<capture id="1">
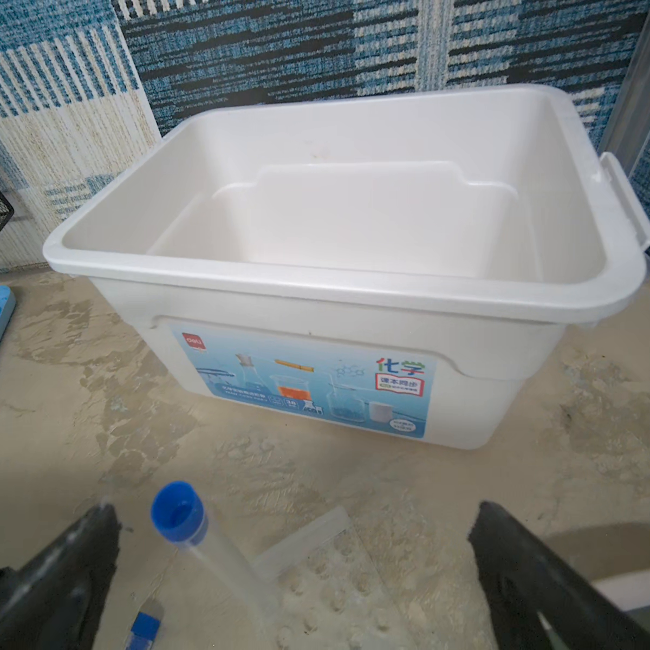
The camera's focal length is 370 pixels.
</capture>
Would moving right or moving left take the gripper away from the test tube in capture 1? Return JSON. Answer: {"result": "right"}
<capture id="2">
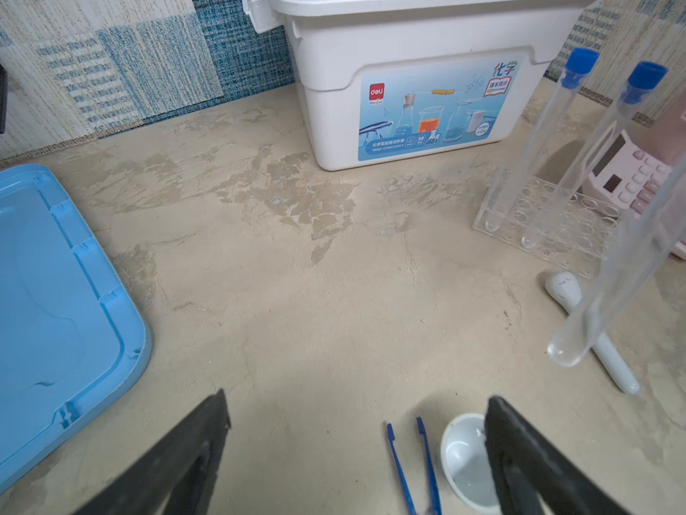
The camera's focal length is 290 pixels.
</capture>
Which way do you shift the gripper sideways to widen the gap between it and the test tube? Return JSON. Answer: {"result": "left"}
